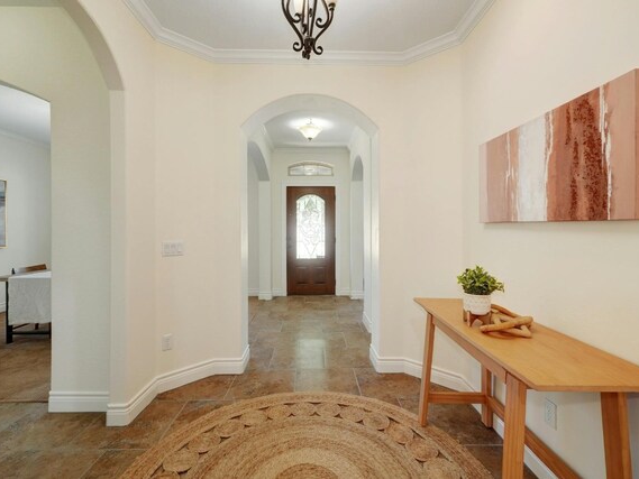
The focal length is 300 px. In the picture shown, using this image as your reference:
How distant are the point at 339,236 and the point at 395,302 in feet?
11.7

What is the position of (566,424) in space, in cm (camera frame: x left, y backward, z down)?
(-118, -139, 88)

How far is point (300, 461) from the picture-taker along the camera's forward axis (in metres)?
1.71

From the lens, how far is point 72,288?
89.6 inches

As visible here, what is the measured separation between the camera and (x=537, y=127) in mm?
1511

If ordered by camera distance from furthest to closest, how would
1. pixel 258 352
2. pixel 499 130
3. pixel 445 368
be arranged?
1. pixel 258 352
2. pixel 445 368
3. pixel 499 130

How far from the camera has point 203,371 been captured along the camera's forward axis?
2745mm

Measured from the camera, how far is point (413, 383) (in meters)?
2.60

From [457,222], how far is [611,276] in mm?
1341

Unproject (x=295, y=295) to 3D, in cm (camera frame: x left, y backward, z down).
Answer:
(48, -634, 117)

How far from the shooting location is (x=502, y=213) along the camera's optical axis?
1836 millimetres

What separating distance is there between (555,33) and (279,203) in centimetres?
522

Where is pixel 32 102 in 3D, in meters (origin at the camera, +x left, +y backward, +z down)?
(3.76, -4.11, -1.80)

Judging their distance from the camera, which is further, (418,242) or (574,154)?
(418,242)

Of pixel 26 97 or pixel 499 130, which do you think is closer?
pixel 499 130

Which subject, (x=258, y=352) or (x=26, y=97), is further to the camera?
(x=26, y=97)

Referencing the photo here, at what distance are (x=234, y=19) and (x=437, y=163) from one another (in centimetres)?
199

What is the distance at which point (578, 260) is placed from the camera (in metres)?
1.31

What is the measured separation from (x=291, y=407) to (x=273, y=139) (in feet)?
15.2

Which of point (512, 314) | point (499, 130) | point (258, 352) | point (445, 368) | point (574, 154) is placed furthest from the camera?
point (258, 352)

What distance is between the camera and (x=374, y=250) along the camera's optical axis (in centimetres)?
307

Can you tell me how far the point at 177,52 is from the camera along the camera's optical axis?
263 cm

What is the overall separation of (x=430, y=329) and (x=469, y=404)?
2.62 ft
